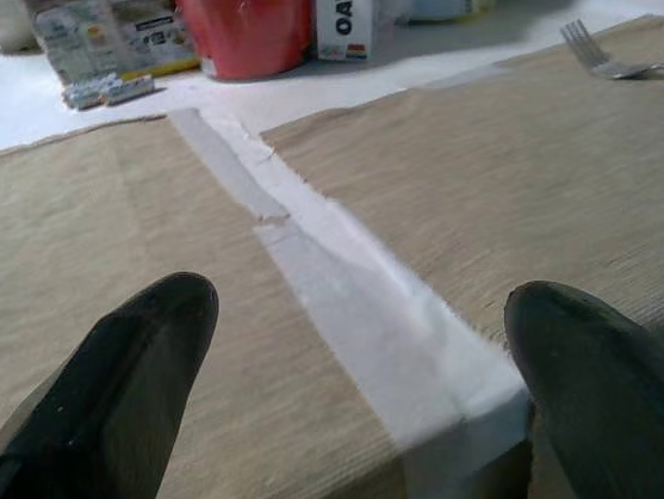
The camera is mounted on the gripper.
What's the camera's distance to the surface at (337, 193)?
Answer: 24.3 centimetres from the camera.
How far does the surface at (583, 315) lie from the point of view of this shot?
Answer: Close to 7.9 centimetres.
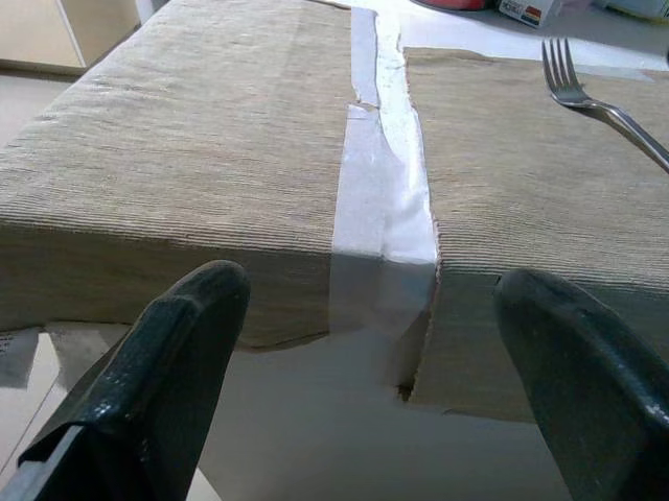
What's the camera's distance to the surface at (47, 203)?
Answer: 18.8 centimetres from the camera.
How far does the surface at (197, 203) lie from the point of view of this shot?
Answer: Close to 19.3 centimetres.
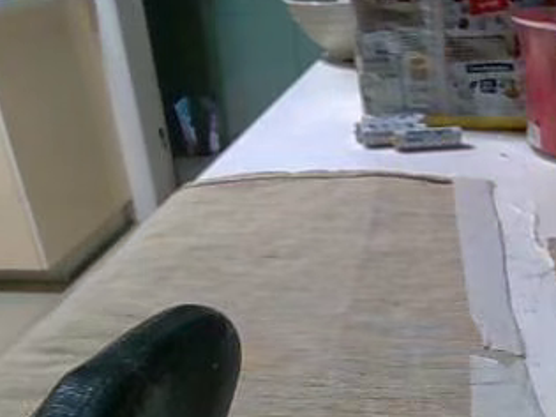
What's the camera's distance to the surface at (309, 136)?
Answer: 53.2 centimetres from the camera.
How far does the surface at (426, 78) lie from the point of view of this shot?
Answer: Close to 52.4 centimetres.
